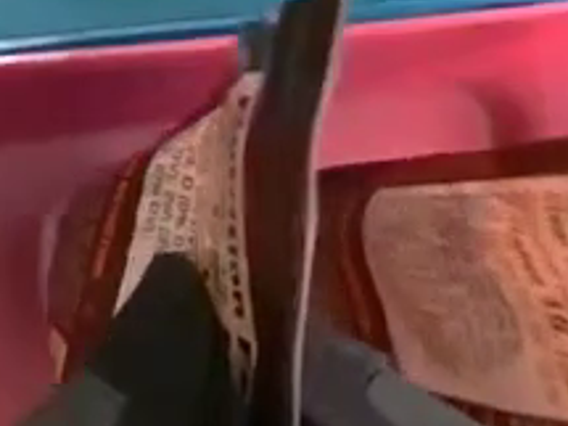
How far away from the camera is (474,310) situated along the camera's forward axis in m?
0.15

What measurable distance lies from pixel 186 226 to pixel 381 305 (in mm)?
78

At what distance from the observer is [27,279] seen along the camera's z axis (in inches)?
7.38

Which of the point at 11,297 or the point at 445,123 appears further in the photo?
the point at 445,123

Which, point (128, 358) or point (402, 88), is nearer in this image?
point (128, 358)

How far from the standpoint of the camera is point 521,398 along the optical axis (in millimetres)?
143

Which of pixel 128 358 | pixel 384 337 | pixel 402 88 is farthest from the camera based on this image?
pixel 402 88

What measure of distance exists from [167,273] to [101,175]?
100mm

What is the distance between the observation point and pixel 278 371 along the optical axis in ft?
0.24

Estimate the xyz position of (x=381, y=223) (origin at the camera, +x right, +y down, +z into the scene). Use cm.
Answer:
(1.7, 0.2, 16.6)

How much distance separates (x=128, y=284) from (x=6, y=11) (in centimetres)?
9.8

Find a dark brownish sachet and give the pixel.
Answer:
[278,168]

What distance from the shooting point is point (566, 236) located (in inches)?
5.20

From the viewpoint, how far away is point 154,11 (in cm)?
20.3

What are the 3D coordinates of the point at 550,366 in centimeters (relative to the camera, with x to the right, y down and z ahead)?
(3.8, 2.2, 13.8)

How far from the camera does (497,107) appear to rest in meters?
0.23

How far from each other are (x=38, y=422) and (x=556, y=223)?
9.1 centimetres

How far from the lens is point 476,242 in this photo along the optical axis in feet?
0.48
